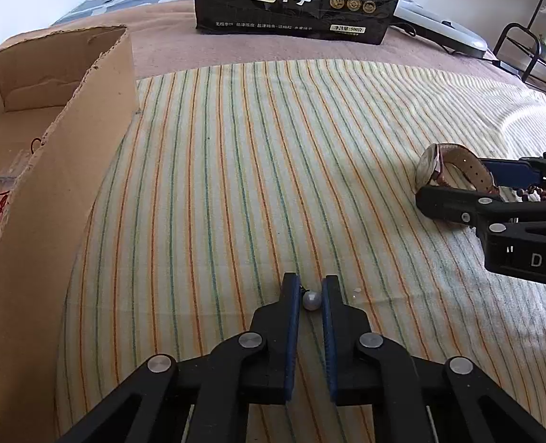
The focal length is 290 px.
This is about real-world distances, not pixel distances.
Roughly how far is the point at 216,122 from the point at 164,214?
0.075 m

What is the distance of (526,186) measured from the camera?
13.9 cm

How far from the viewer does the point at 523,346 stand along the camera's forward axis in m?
0.108

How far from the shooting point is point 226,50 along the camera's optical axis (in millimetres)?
250

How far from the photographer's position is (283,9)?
0.262m

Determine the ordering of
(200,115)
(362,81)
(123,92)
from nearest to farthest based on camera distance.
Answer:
(123,92)
(200,115)
(362,81)

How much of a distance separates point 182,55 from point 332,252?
0.232m

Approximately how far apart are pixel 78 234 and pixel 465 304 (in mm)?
197

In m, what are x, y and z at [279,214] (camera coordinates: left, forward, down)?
(-0.003, 0.146, -0.004)

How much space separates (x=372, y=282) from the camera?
0.420ft

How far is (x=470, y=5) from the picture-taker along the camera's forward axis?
3.908ft

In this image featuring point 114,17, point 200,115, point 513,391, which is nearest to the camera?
point 513,391

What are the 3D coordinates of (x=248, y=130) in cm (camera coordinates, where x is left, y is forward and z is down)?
(1.6, 17.9, -5.7)

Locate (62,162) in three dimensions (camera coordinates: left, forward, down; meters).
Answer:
(0.087, 0.096, -0.022)

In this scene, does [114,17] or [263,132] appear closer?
[263,132]

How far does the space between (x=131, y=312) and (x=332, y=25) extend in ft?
1.117

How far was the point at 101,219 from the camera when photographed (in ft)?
0.443

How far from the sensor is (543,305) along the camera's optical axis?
0.399 feet

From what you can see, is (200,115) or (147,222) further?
(200,115)

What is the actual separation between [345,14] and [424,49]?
0.146m

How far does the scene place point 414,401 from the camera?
0.050 meters

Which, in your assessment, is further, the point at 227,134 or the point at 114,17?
the point at 114,17

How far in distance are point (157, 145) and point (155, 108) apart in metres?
0.042
